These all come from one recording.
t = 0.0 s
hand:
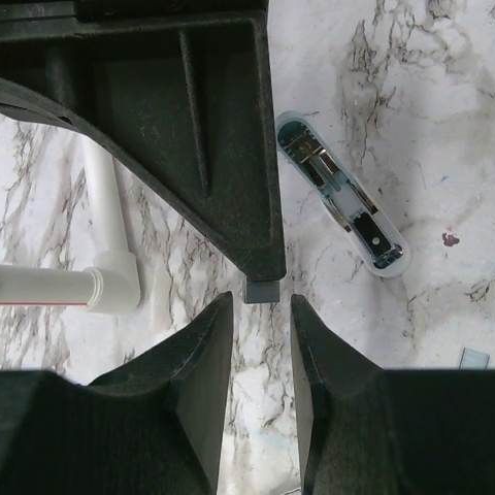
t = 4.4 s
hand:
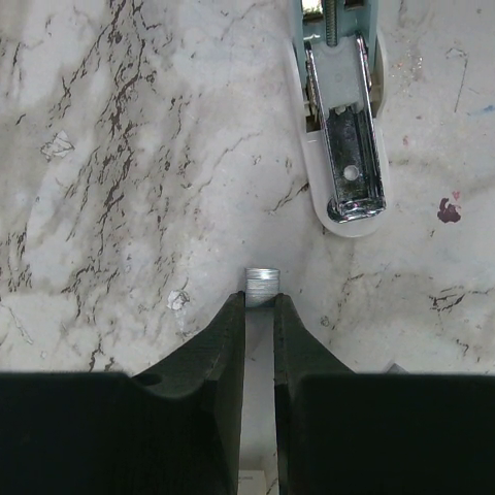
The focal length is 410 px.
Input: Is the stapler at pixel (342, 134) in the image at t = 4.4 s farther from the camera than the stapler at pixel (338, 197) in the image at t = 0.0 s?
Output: nope
